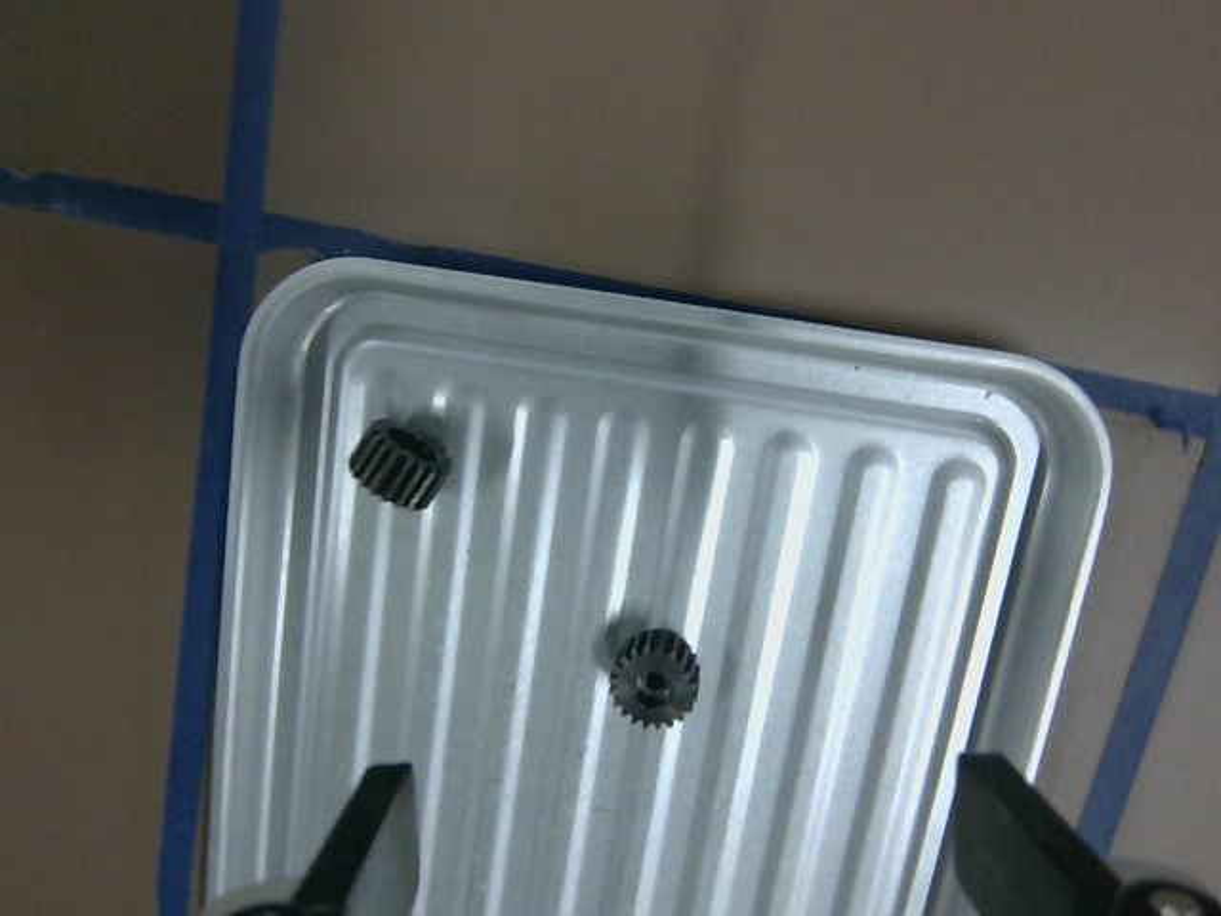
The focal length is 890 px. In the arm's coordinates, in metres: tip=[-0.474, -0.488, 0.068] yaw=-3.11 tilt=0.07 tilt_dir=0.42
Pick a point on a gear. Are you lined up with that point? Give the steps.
Gear: at (657, 678)
Spot straight below the gripper: (679, 668)
Error right in the picture ≈ -0.005 m
Error up in the picture ≈ -0.005 m
Picture right, in the arm's axes = (cos(yaw), sin(yaw)) = (cos(-3.11), sin(-3.11)) = (-1.000, -0.032)
Picture up, in the arm's axes = (-sin(yaw), cos(yaw)) = (0.032, -1.000)
Move = error right * picture right + error up * picture up = -0.005 * (-1.000, -0.032) + (-0.005) * (0.032, -1.000) = (0.005, 0.005) m
Goal = tip + move = (-0.474, -0.488) + (0.005, 0.005) = (-0.469, -0.483) m
Distance to move = sqrt(0.005^2 + 0.005^2) = 0.007 m
Lined up (within 0.02 m)? 0.007 < 0.02, so yes
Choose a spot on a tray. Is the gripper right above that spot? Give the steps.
Tray: at (1061, 499)
Spot straight below the gripper: (679, 668)
Error right in the picture ≈ 0.090 m
Error up in the picture ≈ 0.039 m
Picture right, in the arm's axes = (cos(yaw), sin(yaw)) = (cos(-3.11), sin(-3.11)) = (-1.000, -0.032)
Picture up, in the arm's axes = (-sin(yaw), cos(yaw)) = (0.032, -1.000)
Move = error right * picture right + error up * picture up = 0.090 * (-1.000, -0.032) + 0.039 * (0.032, -1.000) = (-0.089, -0.042) m
Goal = tip + move = (-0.474, -0.488) + (-0.089, -0.042) = (-0.563, -0.530) m
Distance to move = sqrt((-0.089)^2 + (-0.042)^2) = 0.098 m
Lined up (within 0.02 m)? 0.098 >= 0.02, so no
